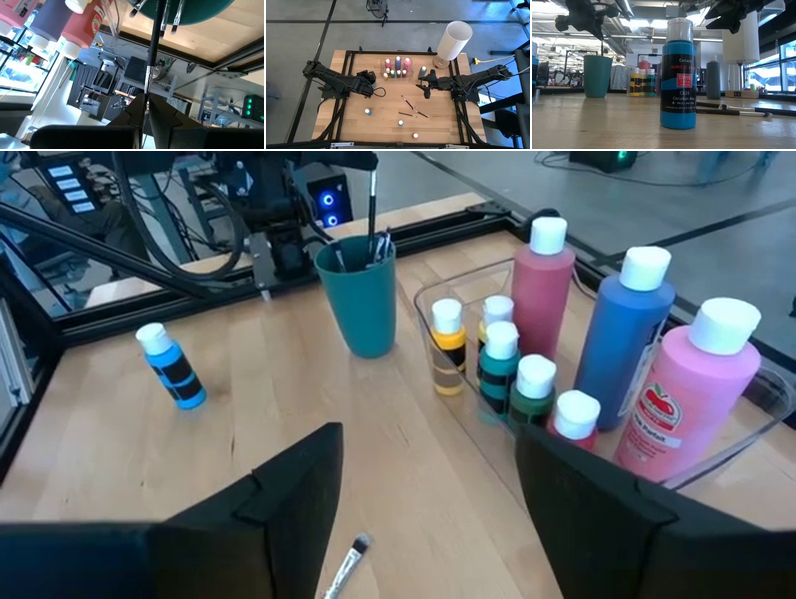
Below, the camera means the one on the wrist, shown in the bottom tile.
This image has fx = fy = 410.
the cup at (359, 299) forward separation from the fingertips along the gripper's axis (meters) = 0.32
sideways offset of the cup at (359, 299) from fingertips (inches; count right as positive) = -2
